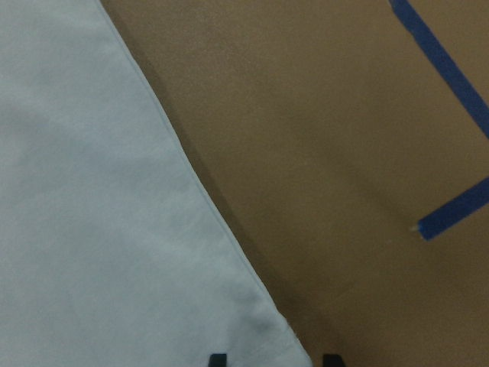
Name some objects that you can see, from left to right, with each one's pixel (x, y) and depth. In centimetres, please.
- light blue cloth: [114, 251]; 17.3 cm
- blue tape strip: [474, 104]; 17.9 cm
- blue tape strip: [477, 196]; 17.2 cm

